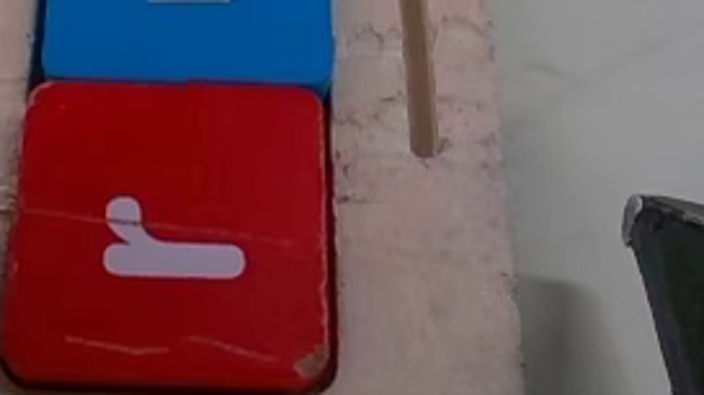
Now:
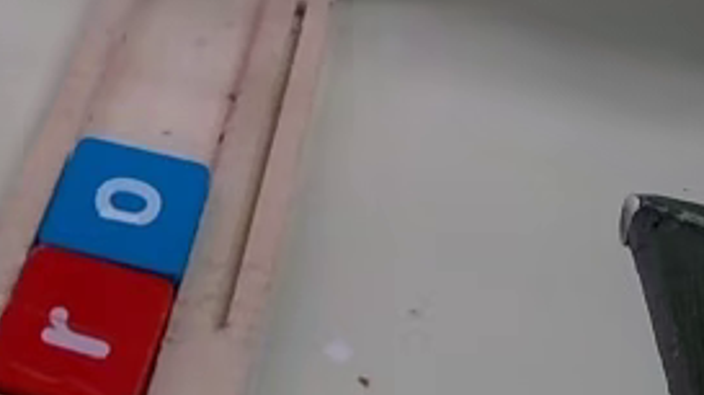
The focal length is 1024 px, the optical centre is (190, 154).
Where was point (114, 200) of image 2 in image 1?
moved
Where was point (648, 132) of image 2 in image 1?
out of view
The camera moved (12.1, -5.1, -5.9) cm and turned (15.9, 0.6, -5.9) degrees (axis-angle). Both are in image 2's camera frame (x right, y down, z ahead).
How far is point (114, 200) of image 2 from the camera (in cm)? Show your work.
In image 1: it moved, so can't triangulate
Depth by eye ≈ 21.1 cm
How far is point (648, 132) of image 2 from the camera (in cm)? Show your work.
In image 1: out of view, so can't triangulate
Depth by eye ≈ 25.0 cm
